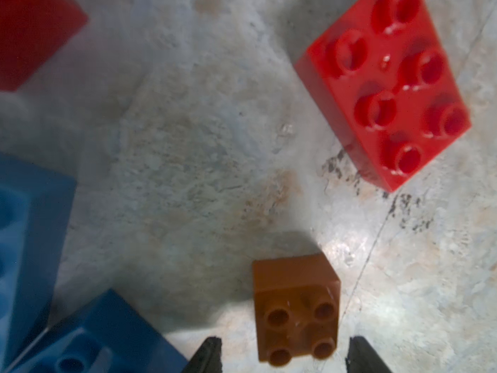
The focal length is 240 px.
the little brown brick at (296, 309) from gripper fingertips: 2.0 cm.
